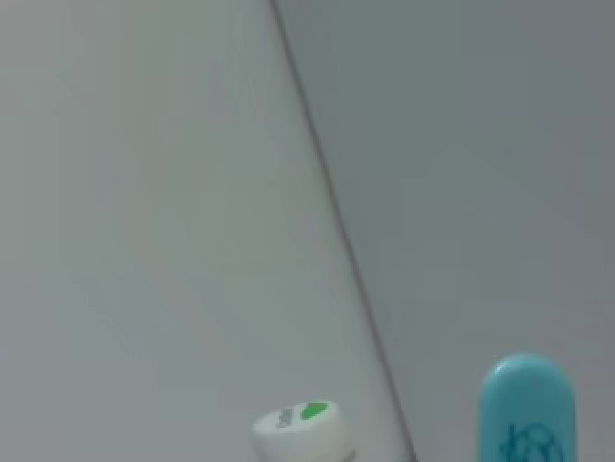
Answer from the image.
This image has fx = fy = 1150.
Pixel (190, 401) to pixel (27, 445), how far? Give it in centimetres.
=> 12.0
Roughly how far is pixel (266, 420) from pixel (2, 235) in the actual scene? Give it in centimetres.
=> 45.3
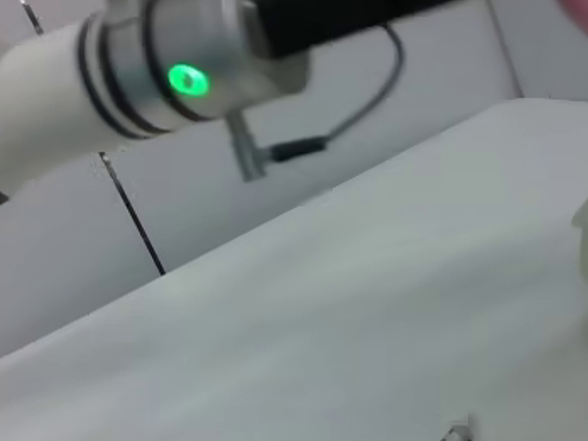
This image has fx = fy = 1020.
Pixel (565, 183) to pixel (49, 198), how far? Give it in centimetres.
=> 41.1
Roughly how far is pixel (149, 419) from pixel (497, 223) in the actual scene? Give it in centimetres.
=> 25.4
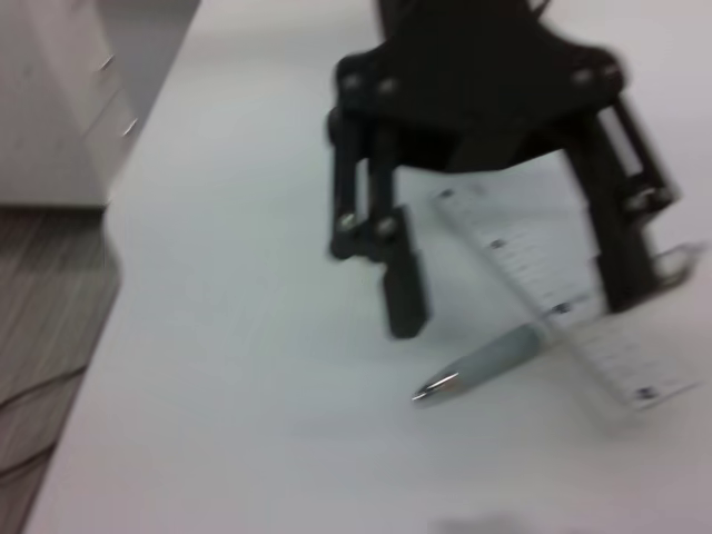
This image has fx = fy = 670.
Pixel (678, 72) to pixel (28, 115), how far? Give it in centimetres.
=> 131.1
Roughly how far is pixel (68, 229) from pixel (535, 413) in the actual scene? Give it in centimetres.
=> 152.3
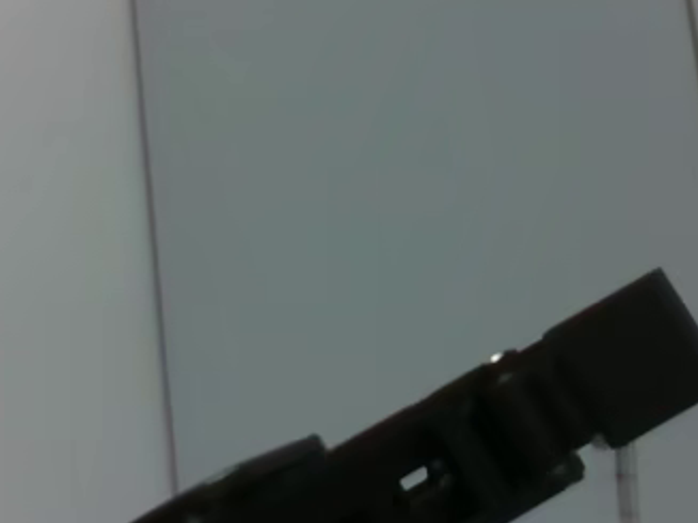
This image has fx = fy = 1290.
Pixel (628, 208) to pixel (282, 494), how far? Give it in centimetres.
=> 39.5
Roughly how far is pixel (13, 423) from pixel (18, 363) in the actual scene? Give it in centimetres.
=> 3.6
